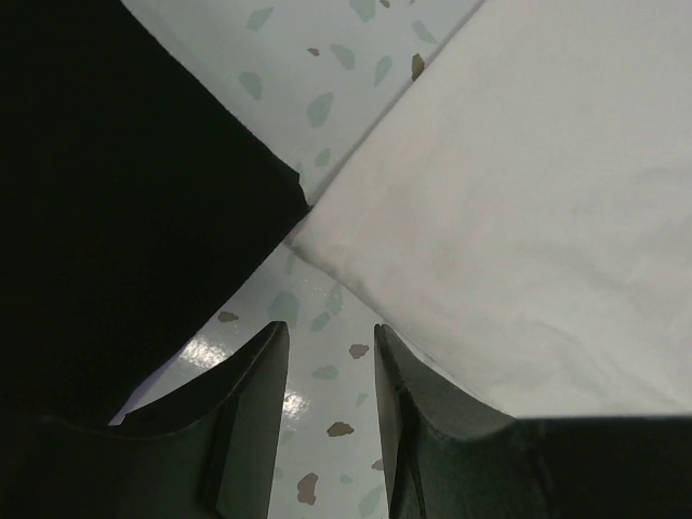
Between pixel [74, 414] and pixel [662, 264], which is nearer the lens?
pixel [74, 414]
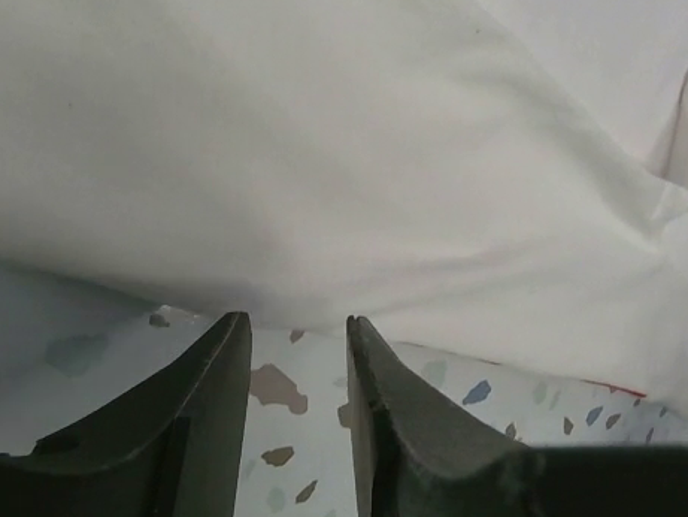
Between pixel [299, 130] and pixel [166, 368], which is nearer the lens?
pixel [166, 368]
